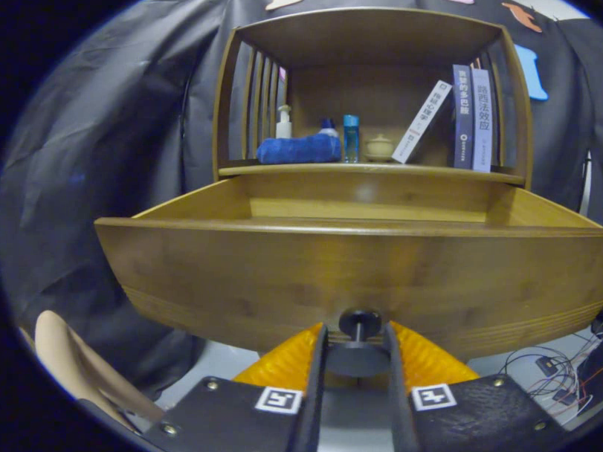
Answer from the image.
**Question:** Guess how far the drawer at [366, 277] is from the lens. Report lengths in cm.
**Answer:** About 13.2 centimetres

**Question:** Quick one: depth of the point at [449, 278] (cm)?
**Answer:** About 11.9 centimetres

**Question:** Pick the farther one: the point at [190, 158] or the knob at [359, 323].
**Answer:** The point at [190, 158]

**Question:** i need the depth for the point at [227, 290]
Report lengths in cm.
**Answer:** About 16.6 centimetres

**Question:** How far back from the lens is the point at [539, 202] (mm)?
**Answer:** About 202 millimetres

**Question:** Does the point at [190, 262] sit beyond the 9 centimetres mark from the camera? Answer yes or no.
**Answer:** Yes

